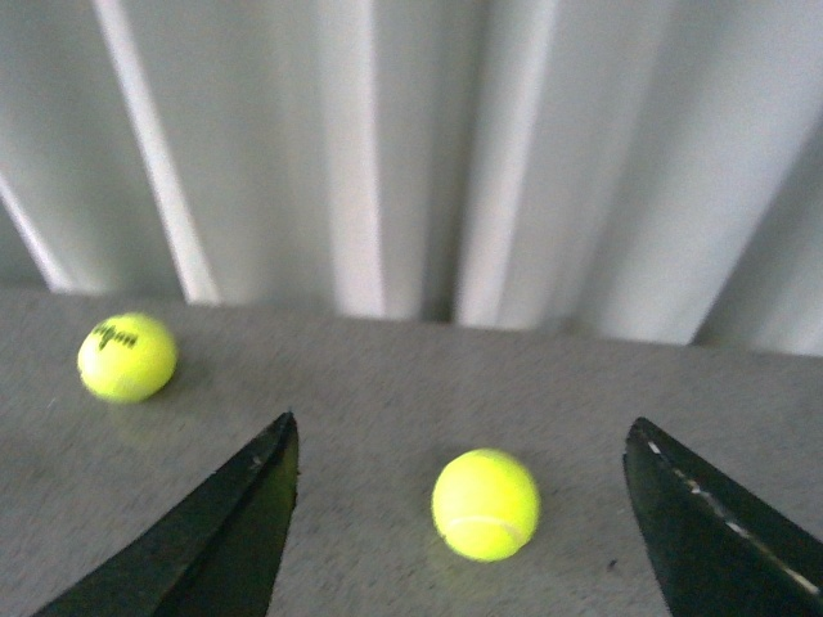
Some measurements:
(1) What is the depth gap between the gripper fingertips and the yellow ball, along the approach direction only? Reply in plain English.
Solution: Estimated 0.128 m.
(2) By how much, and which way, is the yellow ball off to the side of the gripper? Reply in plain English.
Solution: Around 0.036 m to the right.
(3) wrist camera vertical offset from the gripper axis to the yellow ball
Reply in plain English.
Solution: 0.178 m down relative to the gripper axis.
